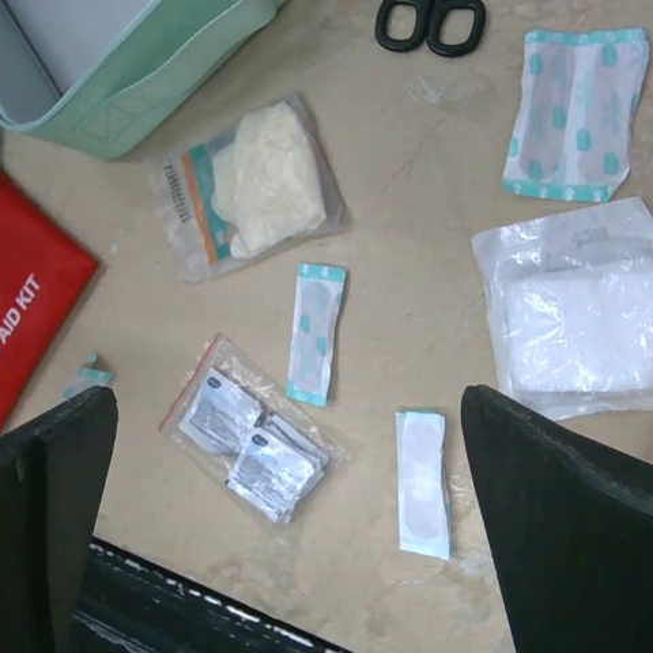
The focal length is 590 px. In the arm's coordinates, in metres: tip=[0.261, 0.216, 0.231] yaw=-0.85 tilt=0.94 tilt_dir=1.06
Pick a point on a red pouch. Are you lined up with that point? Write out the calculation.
Red pouch: at (12, 272)
Going straight down, the gripper lands at: (443, 350)
Error right in the picture ≈ -0.319 m
Error up in the picture ≈ 0.053 m
Picture right, in the arm's axes = (cos(yaw), sin(yaw)) = (cos(-0.85), sin(-0.85)) = (0.660, -0.751)
Picture up, in the arm's axes = (-sin(yaw), cos(yaw)) = (0.751, 0.660)
Move = error right × picture right + error up × picture up = -0.319 × (0.660, -0.751) + 0.053 × (0.751, 0.660) = (-0.171, 0.275) m
New position = tip + move = (0.261, 0.216) + (-0.171, 0.275) = (0.090, 0.491) m
Distance to move = √((-0.171)² + 0.275²) = 0.324 m
Lined up (within 0.02 m)? 0.324 ≥ 0.02, so no
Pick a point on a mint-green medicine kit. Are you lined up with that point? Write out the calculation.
Mint-green medicine kit: at (52, 51)
Going straight down, the gripper lands at: (443, 350)
Error right in the picture ≈ -0.285 m
Error up in the picture ≈ 0.218 m
Picture right, in the arm's axes = (cos(yaw), sin(yaw)) = (cos(-0.85), sin(-0.85)) = (0.660, -0.751)
Picture up, in the arm's axes = (-sin(yaw), cos(yaw)) = (0.751, 0.660)
Move = error right × picture right + error up × picture up = -0.285 × (0.660, -0.751) + 0.218 × (0.751, 0.660) = (-0.024, 0.358) m
New position = tip + move = (0.261, 0.216) + (-0.024, 0.358) = (0.237, 0.574) m
Distance to move = √((-0.024)² + 0.358²) = 0.359 m
Lined up (within 0.02 m)? 0.359 ≥ 0.02, so no
